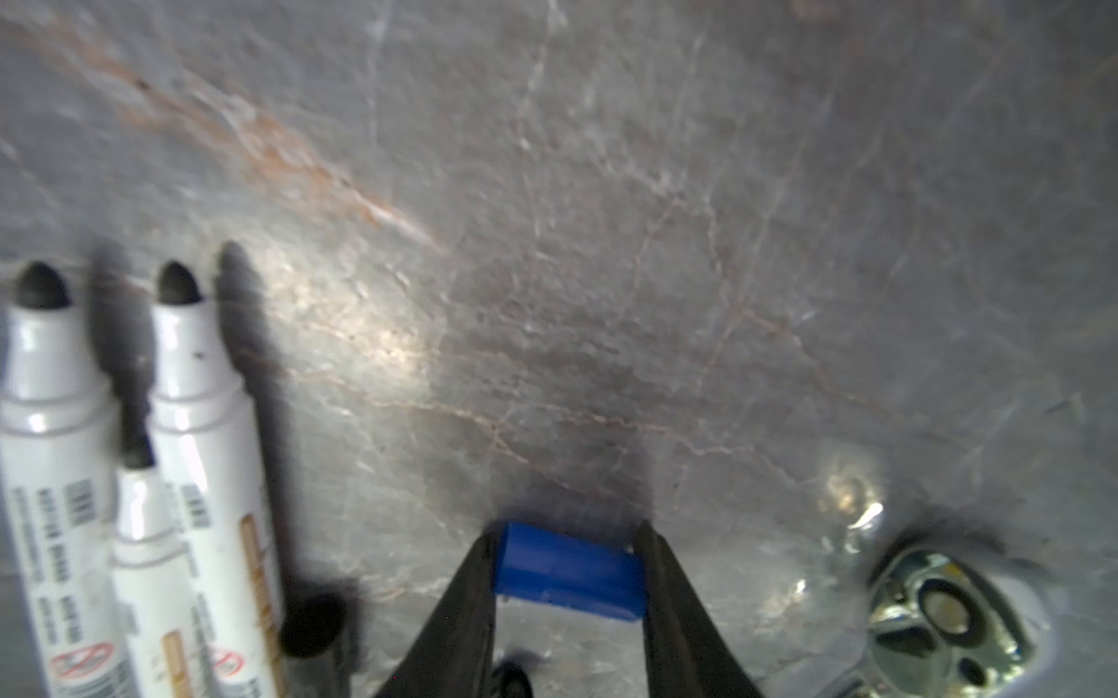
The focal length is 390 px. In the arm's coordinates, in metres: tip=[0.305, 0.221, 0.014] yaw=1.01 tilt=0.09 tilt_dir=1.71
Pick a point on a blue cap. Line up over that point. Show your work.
Blue cap: at (561, 570)
Where the gripper would land: (561, 559)
Gap right in the picture ≈ -0.001 m
Gap up in the picture ≈ 0.010 m (measured parallel to the ground, though from here the point appears below the landing spot)
Picture right, in the arm's axes = (cos(yaw), sin(yaw)) = (cos(1.01), sin(1.01)) = (0.532, 0.847)
Picture up, in the arm's axes = (-sin(yaw), cos(yaw)) = (-0.847, 0.532)
Move = gap right * picture right + gap up * picture up = -0.001 * (0.532, 0.847) + 0.010 * (-0.847, 0.532) = (-0.009, 0.004) m
Target = tip + move = (0.305, 0.221) + (-0.009, 0.004) = (0.296, 0.225) m
Length of the move = sqrt((-0.009)^2 + 0.004^2) = 0.010 m
Already lined up (within 0.02 m)? 0.010 < 0.02, so yes
